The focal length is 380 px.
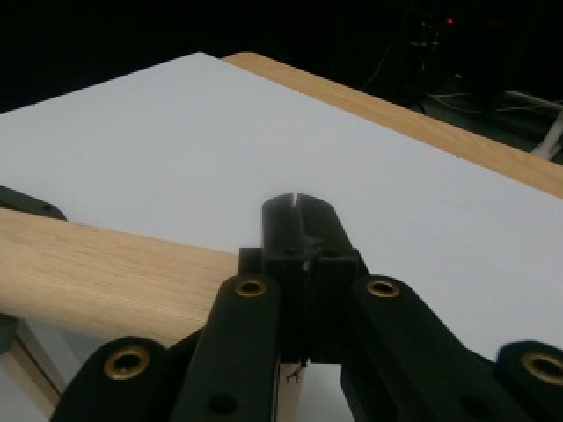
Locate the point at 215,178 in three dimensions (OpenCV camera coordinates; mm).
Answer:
(-59, -29, 338)

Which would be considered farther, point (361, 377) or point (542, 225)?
point (542, 225)

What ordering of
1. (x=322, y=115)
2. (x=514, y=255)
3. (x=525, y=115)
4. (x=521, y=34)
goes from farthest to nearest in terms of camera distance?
(x=525, y=115) > (x=521, y=34) > (x=322, y=115) > (x=514, y=255)

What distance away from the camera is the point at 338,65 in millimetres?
1493

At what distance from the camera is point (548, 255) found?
286 mm

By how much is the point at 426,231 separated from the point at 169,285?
250 millimetres

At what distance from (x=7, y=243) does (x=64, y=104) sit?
1.263 feet

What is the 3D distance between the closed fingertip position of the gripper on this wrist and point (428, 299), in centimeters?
17.5

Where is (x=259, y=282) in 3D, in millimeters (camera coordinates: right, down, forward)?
(-4, 13, 72)

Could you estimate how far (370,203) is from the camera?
1.056 ft

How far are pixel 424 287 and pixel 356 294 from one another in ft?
0.680

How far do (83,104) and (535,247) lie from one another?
0.470 m

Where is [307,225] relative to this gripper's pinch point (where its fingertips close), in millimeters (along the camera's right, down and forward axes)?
(5, -3, -23)

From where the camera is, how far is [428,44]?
5.387 ft

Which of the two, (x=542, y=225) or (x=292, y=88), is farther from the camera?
(x=292, y=88)

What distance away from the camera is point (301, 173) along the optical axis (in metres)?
0.349

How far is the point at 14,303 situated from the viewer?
0.106 m

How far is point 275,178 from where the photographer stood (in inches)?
13.45

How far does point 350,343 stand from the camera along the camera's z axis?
3.01 inches

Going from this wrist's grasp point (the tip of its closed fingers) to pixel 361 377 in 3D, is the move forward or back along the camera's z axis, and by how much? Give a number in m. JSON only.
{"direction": "back", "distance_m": 0.040}

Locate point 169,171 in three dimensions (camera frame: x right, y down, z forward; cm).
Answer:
(-10.2, -3.6, 34.4)

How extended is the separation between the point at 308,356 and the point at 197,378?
0.039 metres

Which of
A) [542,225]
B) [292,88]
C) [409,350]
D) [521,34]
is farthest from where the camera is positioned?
[521,34]

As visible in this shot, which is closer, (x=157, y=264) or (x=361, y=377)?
(x=361, y=377)

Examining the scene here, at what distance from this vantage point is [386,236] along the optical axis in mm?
293

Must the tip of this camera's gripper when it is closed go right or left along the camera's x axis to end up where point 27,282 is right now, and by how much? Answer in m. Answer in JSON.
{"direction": "left", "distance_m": 0.075}
